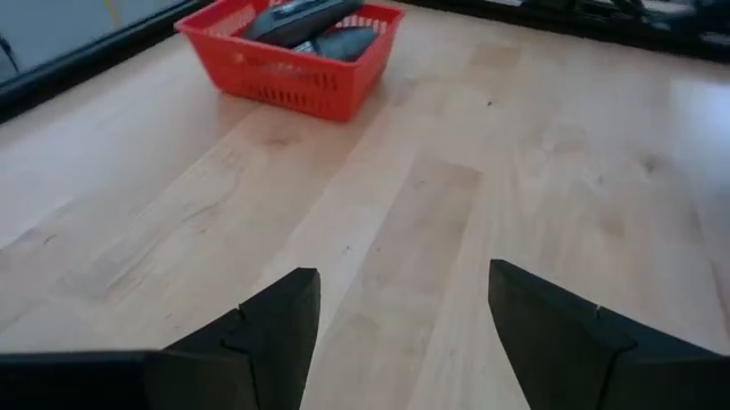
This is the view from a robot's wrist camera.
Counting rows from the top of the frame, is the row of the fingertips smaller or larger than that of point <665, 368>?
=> The row number is smaller for the fingertips.
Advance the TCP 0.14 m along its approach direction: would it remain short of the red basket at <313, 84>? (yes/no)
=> yes
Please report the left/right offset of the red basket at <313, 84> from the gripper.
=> About 0.052 m left, I think.
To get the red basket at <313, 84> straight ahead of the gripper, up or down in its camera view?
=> Head up to aim at the red basket at <313, 84>.
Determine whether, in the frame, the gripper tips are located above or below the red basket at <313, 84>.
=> In the frame, the gripper tips are below the red basket at <313, 84>.
